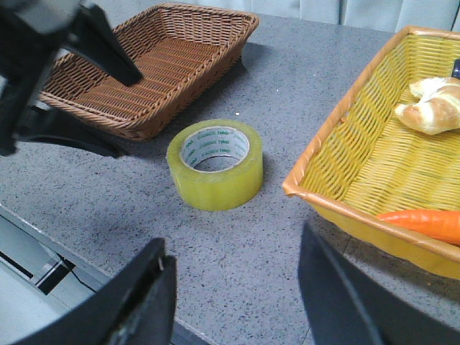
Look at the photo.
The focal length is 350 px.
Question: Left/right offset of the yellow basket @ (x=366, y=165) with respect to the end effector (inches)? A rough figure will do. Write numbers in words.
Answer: six inches to the right

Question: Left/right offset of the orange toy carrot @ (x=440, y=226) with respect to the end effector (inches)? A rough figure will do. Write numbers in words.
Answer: seven inches to the right

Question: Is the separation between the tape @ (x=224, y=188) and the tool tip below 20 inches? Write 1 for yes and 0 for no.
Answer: 1

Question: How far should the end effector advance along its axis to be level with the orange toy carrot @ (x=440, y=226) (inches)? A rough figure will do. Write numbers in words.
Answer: seven inches

